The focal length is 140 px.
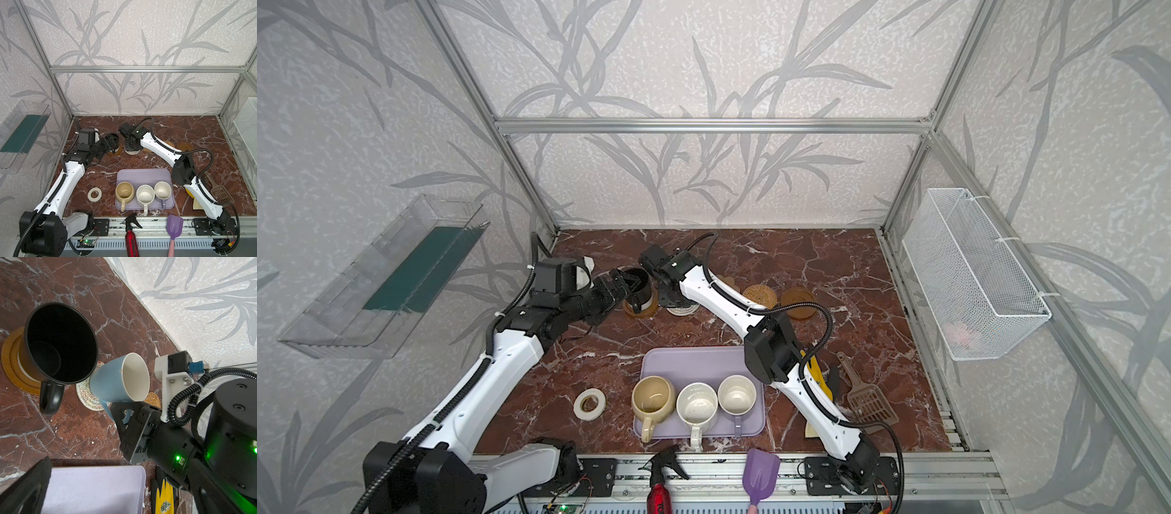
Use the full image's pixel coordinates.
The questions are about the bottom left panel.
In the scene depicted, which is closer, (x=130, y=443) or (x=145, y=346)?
(x=130, y=443)

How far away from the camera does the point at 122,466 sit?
1.156ft

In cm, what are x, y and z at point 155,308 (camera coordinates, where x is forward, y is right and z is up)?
(54.1, 9.9, 26.5)

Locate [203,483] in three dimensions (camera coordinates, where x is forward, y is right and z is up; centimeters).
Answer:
(8.2, 4.1, -5.0)

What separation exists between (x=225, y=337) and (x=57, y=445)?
711 mm

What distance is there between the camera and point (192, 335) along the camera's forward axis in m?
0.65

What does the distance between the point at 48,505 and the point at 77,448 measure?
3.61 inches

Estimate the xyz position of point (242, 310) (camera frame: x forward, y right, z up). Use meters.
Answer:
(0.505, 0.374, 0.234)

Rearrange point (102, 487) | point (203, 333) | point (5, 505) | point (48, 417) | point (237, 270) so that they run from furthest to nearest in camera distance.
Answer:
point (203, 333)
point (237, 270)
point (102, 487)
point (48, 417)
point (5, 505)

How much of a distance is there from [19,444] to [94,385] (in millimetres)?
150

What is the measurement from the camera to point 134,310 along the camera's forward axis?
1.471ft

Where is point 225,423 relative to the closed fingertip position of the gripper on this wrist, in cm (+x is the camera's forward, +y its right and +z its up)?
(0.5, 7.0, 2.7)

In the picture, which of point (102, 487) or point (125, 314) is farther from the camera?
point (125, 314)

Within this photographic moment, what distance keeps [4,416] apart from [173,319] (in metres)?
0.59

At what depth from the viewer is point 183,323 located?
58.8 centimetres

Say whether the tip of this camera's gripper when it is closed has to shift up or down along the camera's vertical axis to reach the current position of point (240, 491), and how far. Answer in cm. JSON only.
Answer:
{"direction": "down", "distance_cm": 2.1}

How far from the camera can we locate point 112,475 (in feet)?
1.11

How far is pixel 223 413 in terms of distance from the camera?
100 mm

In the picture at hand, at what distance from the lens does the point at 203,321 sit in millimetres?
574

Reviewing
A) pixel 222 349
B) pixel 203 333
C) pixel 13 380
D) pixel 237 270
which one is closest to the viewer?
pixel 13 380

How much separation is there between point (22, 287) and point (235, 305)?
59.2cm

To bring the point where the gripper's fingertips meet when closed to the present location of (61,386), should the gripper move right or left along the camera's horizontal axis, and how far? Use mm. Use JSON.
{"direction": "left", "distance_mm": 72}

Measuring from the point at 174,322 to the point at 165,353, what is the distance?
126 millimetres

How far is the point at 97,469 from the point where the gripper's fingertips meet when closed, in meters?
0.25

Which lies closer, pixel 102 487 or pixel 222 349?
pixel 102 487

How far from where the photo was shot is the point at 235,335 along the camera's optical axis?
611mm

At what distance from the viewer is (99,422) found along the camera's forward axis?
12.86 inches
